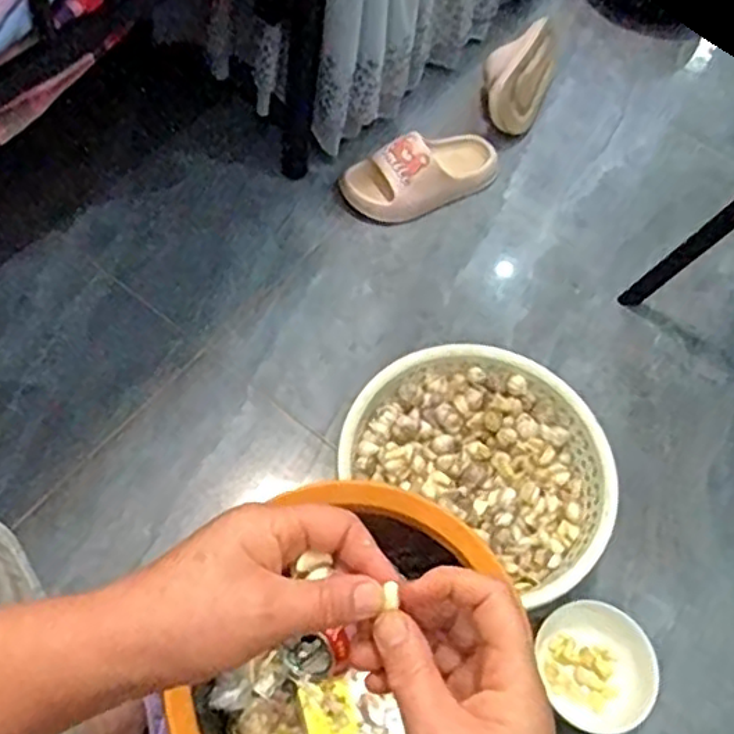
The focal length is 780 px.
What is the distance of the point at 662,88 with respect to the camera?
128.3 cm

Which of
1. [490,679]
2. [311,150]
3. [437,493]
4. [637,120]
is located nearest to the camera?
[490,679]

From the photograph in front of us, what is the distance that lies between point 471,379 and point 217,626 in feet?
1.995

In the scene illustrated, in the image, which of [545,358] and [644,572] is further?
[545,358]

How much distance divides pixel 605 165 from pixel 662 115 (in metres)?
0.160

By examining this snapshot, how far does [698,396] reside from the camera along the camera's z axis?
39.19 inches

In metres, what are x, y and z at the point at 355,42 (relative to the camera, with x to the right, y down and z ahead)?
(-0.013, -0.383, 0.915)

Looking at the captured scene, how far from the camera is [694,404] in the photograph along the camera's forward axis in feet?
3.246

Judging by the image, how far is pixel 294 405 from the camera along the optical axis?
94.3 cm

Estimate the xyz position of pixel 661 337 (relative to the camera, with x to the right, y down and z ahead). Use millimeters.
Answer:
(390, -39, 1034)

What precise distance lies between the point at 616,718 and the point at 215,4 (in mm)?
942

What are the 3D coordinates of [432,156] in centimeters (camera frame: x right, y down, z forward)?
(9.0, -29.2, 107.6)

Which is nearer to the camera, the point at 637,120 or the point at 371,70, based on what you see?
the point at 371,70

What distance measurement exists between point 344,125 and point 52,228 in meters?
0.414

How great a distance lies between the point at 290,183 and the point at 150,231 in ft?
0.681

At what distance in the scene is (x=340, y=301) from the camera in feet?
3.356

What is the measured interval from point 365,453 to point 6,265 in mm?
538

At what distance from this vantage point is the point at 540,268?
1078 millimetres

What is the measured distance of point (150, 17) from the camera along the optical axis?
99.8 cm

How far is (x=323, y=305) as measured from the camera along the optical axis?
101.9cm

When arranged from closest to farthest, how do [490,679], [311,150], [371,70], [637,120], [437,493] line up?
[490,679]
[437,493]
[371,70]
[311,150]
[637,120]

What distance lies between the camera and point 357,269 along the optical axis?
3.457 feet

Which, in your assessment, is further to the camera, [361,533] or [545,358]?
[545,358]
